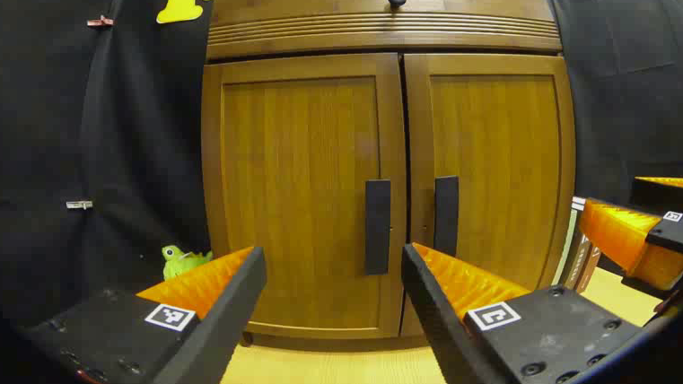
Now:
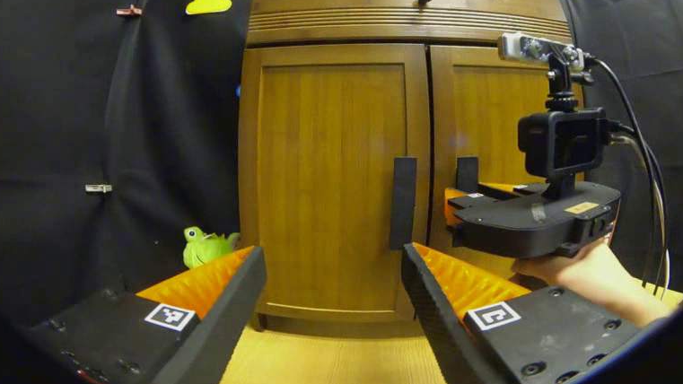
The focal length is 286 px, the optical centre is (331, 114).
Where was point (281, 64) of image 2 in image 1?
[242, 80]
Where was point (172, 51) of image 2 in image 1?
[145, 62]
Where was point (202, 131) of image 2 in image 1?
[177, 144]
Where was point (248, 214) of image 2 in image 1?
[218, 237]
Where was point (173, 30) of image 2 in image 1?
[145, 40]
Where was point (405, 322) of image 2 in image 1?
[389, 338]
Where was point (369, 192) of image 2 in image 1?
[342, 214]
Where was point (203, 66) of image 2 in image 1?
[175, 77]
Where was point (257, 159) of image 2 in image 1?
[222, 182]
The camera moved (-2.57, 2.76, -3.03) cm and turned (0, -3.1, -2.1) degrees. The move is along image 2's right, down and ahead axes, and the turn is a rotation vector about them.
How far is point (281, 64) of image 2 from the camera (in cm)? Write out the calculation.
In image 1: (242, 80)
Lens distortion: too large to triangulate
Depth: about 42.5 cm
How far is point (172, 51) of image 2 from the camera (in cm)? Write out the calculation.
In image 1: (145, 62)
Lens distortion: too large to triangulate
Depth: about 89.9 cm
